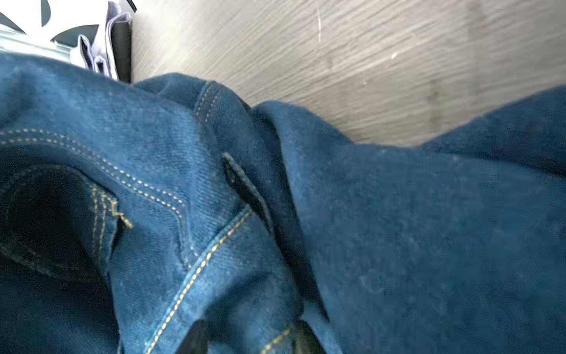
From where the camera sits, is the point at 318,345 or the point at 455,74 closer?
the point at 318,345

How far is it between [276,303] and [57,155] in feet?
0.358

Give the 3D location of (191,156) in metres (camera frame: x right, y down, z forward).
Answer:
(-0.035, -0.007, 0.095)

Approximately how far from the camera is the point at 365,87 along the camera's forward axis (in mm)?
125

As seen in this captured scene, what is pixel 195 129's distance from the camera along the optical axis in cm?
9.7

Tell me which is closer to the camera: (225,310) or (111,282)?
(225,310)

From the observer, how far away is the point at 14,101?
86 millimetres

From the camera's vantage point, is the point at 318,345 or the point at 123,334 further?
the point at 123,334

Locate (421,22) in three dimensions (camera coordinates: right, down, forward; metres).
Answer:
(0.052, -0.055, 0.109)

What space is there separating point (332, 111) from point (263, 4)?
0.093 metres

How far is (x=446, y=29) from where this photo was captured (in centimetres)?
10.4

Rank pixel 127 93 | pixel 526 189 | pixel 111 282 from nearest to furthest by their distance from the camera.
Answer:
pixel 526 189 < pixel 127 93 < pixel 111 282

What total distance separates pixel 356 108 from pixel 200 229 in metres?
0.086

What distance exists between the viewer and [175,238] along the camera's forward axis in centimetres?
10.1

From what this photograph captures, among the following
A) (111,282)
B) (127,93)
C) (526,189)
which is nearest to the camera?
(526,189)

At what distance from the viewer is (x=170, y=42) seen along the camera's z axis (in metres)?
0.285

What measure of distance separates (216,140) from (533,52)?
0.339ft

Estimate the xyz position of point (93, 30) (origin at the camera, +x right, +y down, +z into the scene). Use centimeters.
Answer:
(-37.0, -26.7, 47.4)

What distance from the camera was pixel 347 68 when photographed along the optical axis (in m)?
0.130

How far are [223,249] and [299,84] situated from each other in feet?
0.329

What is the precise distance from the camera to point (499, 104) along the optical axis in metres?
0.093

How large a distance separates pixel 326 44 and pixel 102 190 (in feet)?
0.421

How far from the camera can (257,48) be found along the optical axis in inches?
7.02
